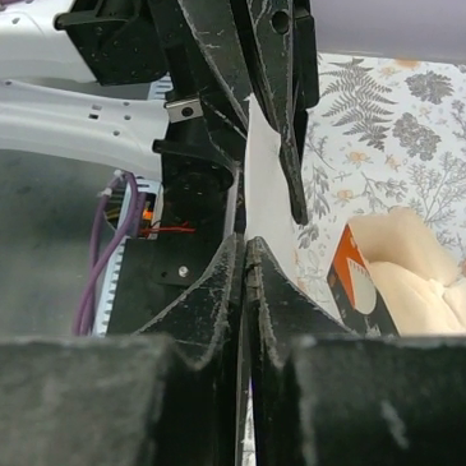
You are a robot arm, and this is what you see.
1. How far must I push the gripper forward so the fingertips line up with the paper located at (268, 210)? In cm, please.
2.9
